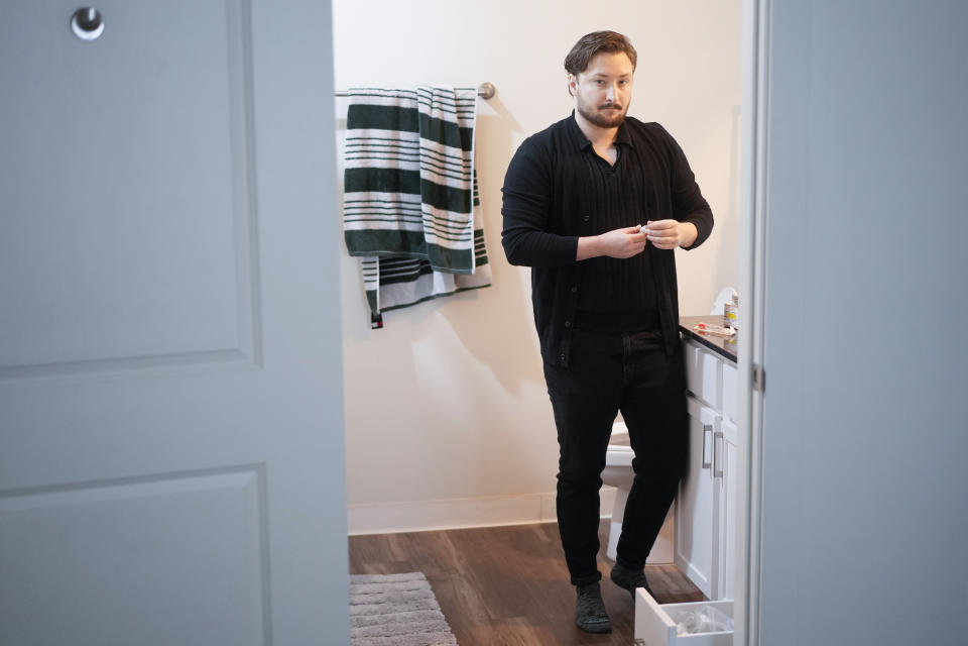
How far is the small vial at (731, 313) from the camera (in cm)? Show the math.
Opposite edges: (732, 295), (731, 330)
Physical size ~ 10.0 cm
Size in pixels = sqrt((732 - 731)**2 + (330 - 295)**2) = 35 px
Focal length ~ 1020 px
Distance = focal length * physical size / size in pixels = 1020 * 10.0 / 35 = 291.4 cm
